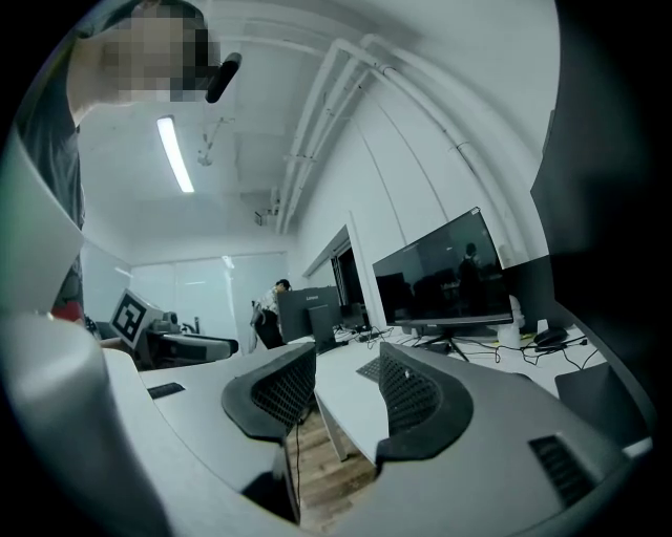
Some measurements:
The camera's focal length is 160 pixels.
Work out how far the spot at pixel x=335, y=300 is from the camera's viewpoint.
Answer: 128 cm
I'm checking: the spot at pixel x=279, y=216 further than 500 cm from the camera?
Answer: Nope
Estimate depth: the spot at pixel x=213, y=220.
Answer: 276 cm
